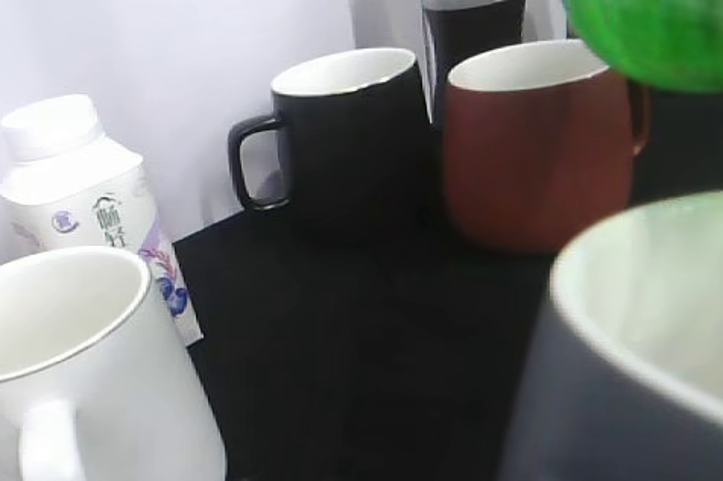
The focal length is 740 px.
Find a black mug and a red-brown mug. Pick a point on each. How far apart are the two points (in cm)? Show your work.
Black mug: pixel (354, 128), depth ≈ 38.5 cm
Red-brown mug: pixel (536, 137), depth ≈ 33.5 cm
Offset in the image plane ≈ 7.8 cm
Depth offset = 38.5 - 33.5 = 5.0 cm
Straight-line distance = √(offset in the image plane² + depth offset²) = √(7.8² + 5.0²) = 9.3 cm
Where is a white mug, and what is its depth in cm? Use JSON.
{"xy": [59, 411], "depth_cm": 20.1}
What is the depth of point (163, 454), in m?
0.231
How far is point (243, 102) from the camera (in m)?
0.474
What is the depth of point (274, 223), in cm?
45.9
